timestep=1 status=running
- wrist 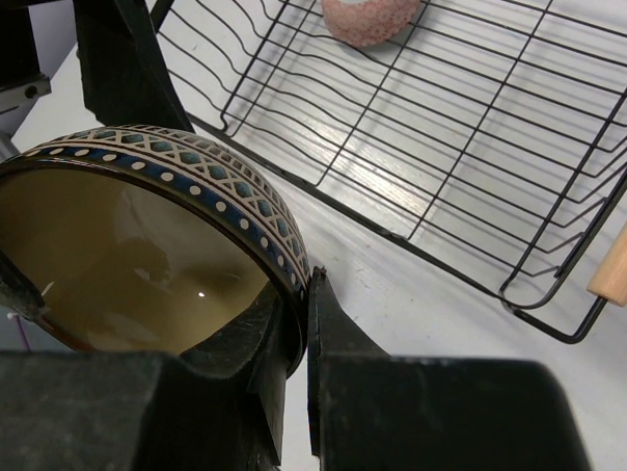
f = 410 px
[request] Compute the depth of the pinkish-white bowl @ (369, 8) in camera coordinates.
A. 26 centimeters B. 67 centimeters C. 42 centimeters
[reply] C
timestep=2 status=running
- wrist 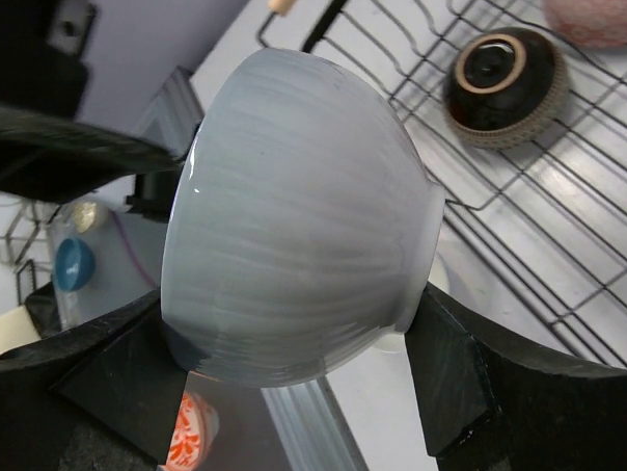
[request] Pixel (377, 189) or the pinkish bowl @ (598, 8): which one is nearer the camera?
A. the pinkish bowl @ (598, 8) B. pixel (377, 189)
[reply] B
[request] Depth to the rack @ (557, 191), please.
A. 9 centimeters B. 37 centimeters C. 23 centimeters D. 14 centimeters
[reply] B
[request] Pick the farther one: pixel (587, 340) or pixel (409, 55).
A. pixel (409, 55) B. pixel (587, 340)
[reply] A
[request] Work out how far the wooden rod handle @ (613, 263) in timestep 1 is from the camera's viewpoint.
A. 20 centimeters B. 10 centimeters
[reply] A
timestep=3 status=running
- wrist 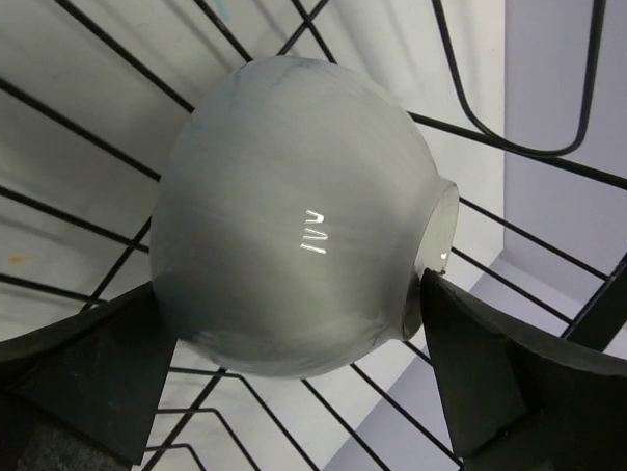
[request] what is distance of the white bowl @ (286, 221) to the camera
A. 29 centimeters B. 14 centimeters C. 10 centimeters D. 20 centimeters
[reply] C
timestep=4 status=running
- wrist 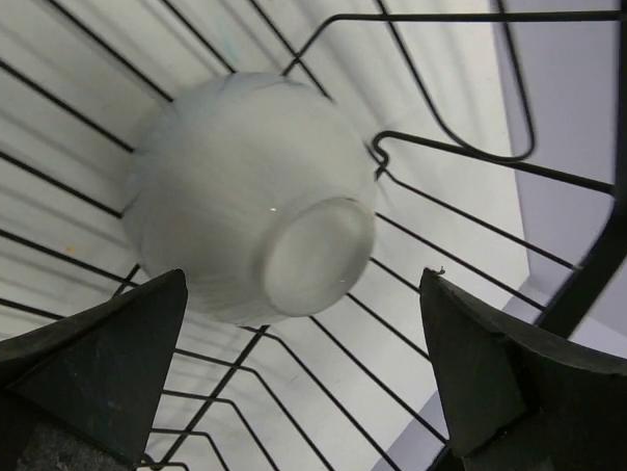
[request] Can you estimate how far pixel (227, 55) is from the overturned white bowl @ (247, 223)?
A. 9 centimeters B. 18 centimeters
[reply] A
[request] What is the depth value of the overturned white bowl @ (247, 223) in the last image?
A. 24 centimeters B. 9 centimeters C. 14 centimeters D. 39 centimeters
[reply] C
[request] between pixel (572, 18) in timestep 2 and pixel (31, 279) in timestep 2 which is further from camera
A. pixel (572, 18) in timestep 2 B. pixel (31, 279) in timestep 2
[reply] B
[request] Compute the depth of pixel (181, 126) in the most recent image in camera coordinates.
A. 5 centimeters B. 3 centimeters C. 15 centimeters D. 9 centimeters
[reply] C
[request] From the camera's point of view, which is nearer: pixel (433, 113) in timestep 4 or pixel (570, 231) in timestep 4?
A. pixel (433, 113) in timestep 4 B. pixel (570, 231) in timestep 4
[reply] A
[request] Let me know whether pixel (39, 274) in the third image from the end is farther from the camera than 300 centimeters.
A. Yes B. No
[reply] B
